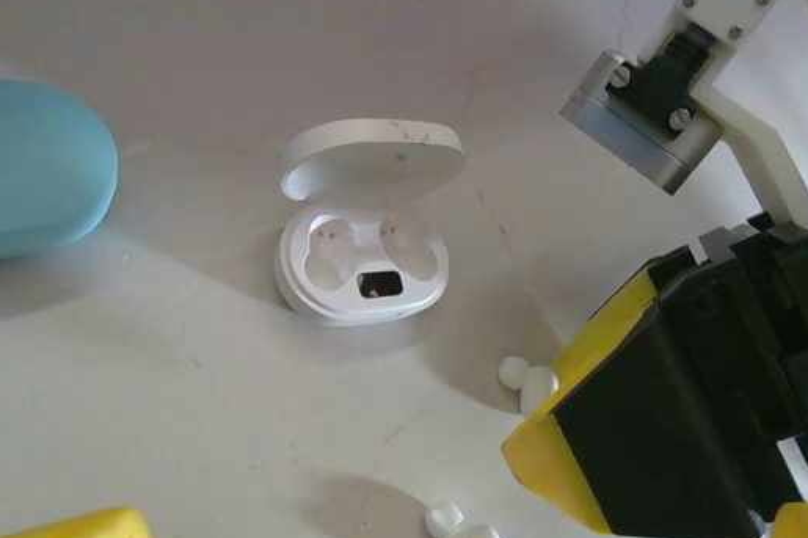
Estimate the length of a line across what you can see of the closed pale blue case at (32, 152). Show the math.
Physical size ≈ 4.3 cm
Edges: (32, 82), (32, 253)
Apparent size = 253 - 82 = 171 px
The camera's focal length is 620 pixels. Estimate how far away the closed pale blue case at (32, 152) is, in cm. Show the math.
Distance = focal length * physical size / apparent size = 620 * 4.3 / 171 = 15.6 cm
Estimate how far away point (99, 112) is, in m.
0.186
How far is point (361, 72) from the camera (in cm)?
24.3
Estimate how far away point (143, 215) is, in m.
0.183
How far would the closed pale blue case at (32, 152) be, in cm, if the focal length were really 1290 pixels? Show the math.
Distance = focal length * physical size / apparent size = 1290 * 4.3 / 171 = 32.4 cm
